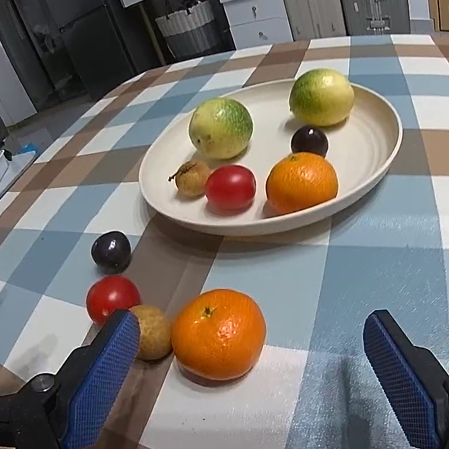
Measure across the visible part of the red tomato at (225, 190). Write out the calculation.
Real size ≈ 3.3 cm
Edges: (204, 190), (256, 190)
Size in the image = 256 - 204 = 52 px
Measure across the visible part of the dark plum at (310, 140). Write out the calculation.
Real size ≈ 2.6 cm
Edges: (291, 138), (328, 142)
Size in the image = √((328 - 291)² + (142 - 138)²) = 37 px
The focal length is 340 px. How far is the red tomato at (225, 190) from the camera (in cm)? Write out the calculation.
Depth = focal length × real size / size in the image = 340 × 3.3 / 52 = 21.6 cm
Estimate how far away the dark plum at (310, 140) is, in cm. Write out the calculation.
Depth = focal length × real size / size in the image = 340 × 2.6 / 37 = 23.9 cm
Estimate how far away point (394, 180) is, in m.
0.211
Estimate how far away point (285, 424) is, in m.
0.124
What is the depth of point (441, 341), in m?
0.130
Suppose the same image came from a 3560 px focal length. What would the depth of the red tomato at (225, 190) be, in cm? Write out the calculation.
Depth = focal length × real size / size in the image = 3560 × 3.3 / 52 = 225.9 cm
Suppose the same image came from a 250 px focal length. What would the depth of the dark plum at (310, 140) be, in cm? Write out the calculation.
Depth = focal length × real size / size in the image = 250 × 2.6 / 37 = 17.6 cm
